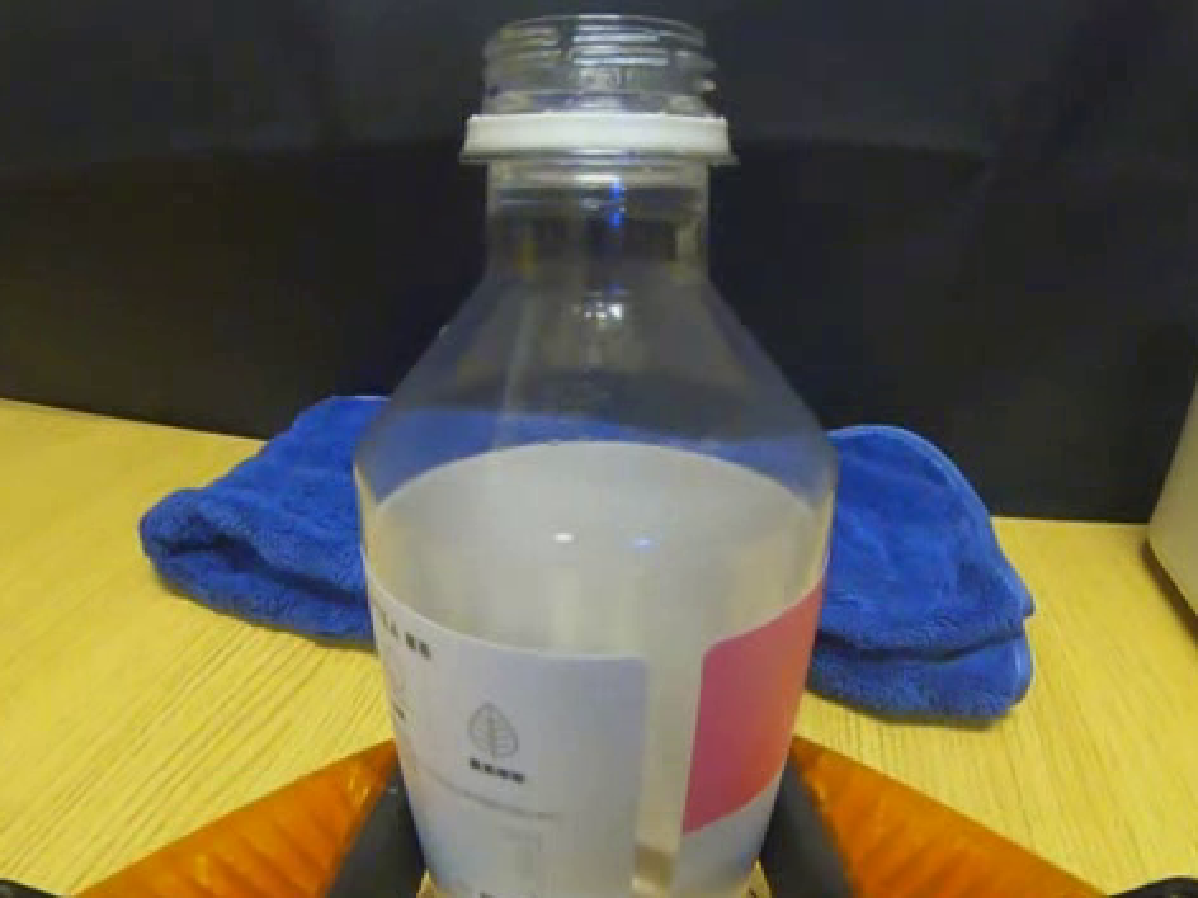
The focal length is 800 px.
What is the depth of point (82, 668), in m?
0.222
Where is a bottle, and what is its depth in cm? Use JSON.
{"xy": [595, 465], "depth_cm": 7.5}
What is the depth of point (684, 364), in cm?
8.2
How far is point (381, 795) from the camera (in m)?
0.110
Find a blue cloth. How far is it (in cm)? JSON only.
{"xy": [257, 533], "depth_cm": 26.0}
